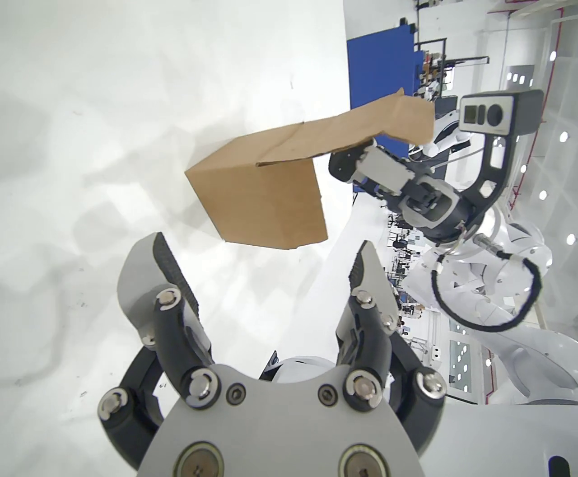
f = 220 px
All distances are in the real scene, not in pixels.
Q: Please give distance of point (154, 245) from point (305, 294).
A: 39.1 centimeters
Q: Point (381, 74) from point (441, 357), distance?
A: 662.6 centimeters
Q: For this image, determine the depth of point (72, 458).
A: 12.9 centimeters
